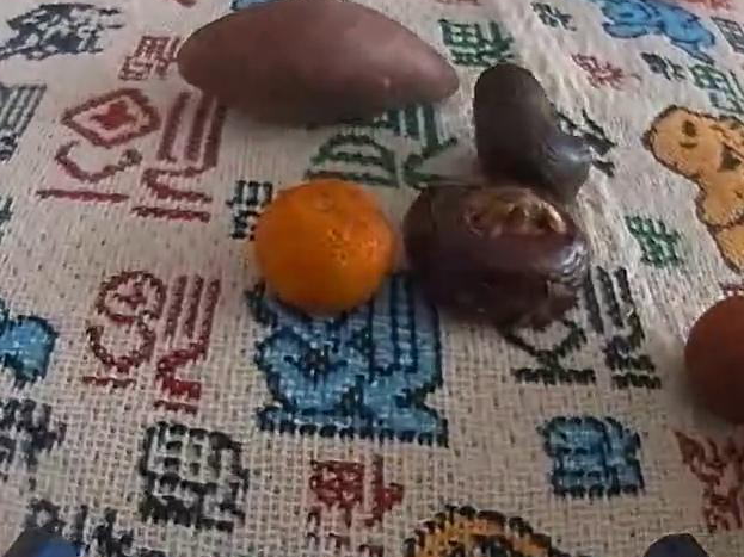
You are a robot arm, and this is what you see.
If the robot picked up the sweet potato, which way would it have to carry it in the image to reach the tangerine, down or up?
=> down
For grasp planning: is the width of the tangerine more than 0.02 m?
=> yes
